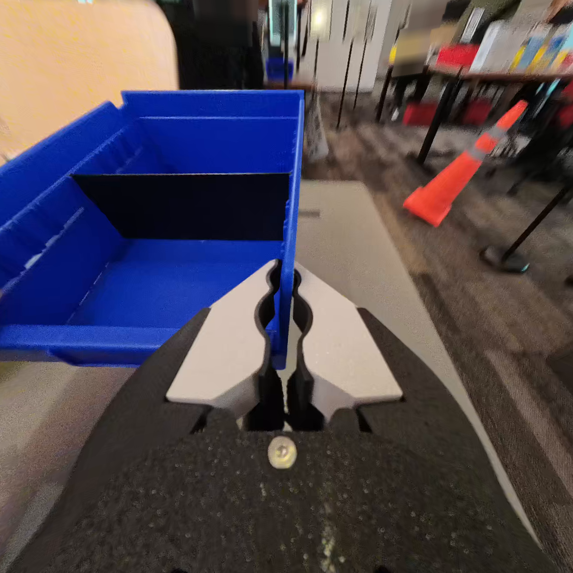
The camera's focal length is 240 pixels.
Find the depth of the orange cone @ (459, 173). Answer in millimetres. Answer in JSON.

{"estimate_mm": 1533}

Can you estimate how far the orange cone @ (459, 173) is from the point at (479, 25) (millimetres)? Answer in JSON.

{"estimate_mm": 4072}

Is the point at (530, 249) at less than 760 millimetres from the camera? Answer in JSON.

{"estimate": false}

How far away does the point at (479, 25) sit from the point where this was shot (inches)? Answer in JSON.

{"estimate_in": 138.6}

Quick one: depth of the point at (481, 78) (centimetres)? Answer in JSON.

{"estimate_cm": 179.4}

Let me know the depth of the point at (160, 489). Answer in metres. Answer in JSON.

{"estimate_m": 0.045}

